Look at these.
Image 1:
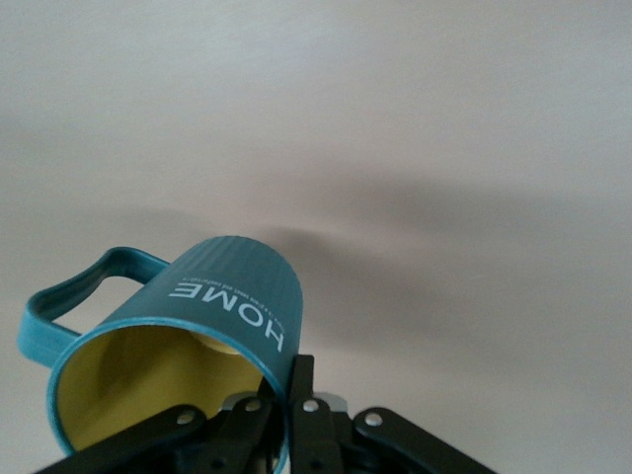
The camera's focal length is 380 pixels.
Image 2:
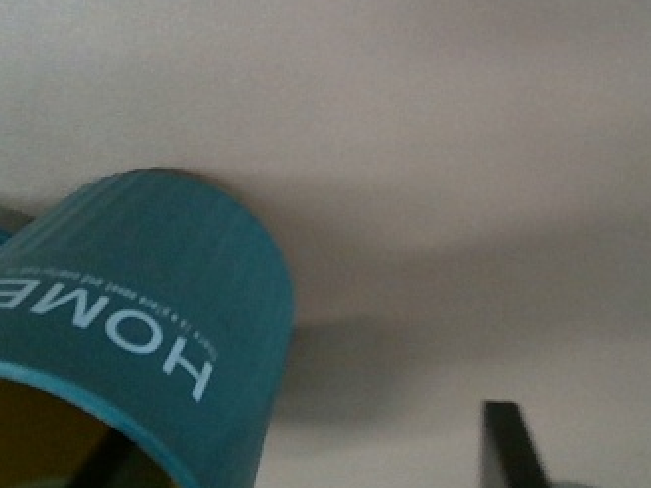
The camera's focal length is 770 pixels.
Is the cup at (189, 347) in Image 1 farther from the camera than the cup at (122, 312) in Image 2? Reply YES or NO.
YES
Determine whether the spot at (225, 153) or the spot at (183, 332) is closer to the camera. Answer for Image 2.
the spot at (183, 332)
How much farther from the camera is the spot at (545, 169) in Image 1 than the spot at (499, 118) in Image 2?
3.2 in
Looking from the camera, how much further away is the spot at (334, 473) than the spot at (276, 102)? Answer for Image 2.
1.9 in
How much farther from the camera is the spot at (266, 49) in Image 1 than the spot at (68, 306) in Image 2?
4.5 in
